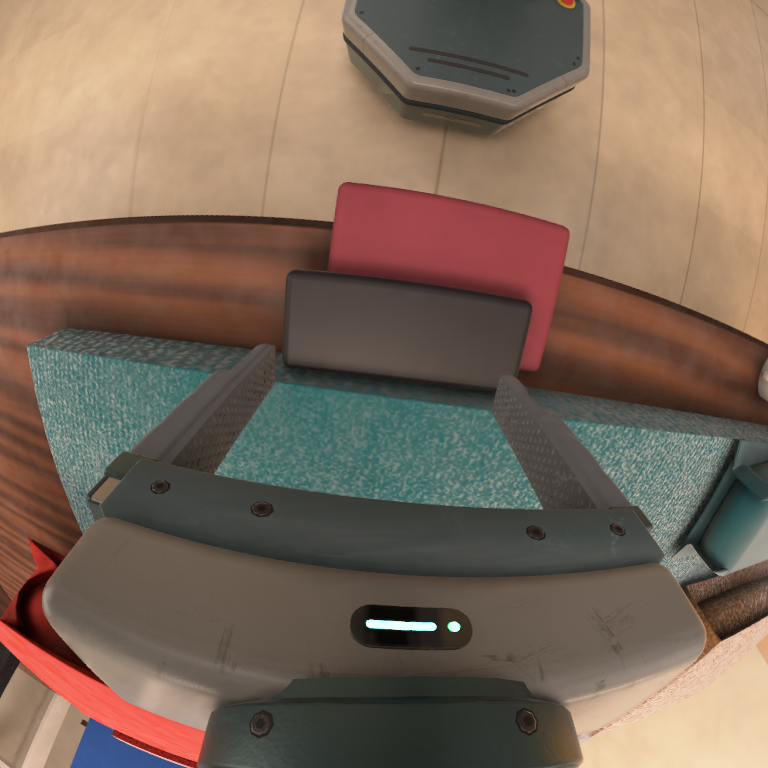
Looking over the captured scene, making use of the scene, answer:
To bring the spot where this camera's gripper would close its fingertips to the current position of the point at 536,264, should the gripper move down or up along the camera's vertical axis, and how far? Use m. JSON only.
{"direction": "up", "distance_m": 0.108}

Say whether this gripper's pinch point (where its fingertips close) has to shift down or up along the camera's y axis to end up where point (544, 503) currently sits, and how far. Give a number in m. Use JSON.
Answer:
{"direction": "down", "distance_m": 0.050}

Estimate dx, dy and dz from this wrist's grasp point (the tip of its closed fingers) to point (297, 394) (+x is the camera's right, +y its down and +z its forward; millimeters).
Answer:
(-76, 12, 101)

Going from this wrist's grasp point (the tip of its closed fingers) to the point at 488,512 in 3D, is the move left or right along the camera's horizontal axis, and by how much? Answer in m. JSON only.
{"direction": "right", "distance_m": 0.022}

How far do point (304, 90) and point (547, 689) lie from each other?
111.3 cm

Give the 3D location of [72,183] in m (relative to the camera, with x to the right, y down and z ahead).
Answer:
(-1.044, -0.672, 0.793)

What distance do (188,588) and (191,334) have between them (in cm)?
37.5

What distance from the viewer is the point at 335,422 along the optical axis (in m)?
0.320

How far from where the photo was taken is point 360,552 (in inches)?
2.48

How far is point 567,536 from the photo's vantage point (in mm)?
71

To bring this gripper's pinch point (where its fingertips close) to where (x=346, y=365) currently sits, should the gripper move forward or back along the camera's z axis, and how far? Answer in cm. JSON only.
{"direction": "forward", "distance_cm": 11.6}

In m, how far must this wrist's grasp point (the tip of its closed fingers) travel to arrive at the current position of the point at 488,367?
0.149

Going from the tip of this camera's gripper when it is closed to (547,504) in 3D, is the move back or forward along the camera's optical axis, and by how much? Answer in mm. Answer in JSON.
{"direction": "back", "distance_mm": 78}

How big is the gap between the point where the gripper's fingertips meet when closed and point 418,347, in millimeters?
117

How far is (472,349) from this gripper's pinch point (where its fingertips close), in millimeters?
137

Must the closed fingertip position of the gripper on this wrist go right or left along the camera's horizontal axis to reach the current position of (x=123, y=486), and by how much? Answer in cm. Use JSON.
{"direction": "left", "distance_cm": 5.9}

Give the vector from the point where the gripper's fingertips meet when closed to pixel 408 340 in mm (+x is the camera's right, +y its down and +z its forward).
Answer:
(19, -35, 107)

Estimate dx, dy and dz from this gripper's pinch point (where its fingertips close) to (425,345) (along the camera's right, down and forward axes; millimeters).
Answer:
(34, -31, 109)

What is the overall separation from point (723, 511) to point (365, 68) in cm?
109.6

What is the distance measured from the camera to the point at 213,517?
0.210 feet
